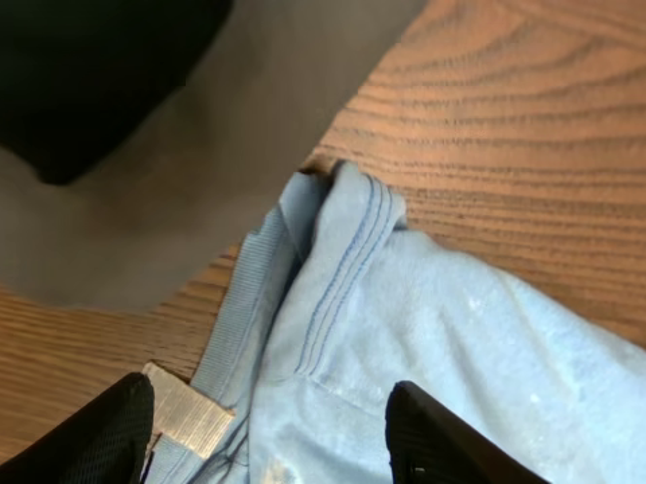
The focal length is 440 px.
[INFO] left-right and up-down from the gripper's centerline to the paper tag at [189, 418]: left by 1.5 in, down by 3.7 in
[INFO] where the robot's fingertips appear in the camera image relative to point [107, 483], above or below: above
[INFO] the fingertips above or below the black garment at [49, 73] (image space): below
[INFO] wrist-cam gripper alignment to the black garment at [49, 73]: left by 2.2 in, up by 2.5 in
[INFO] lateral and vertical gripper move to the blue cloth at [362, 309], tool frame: right by 1.6 in, down by 1.6 in
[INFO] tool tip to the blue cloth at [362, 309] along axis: 3.6 in
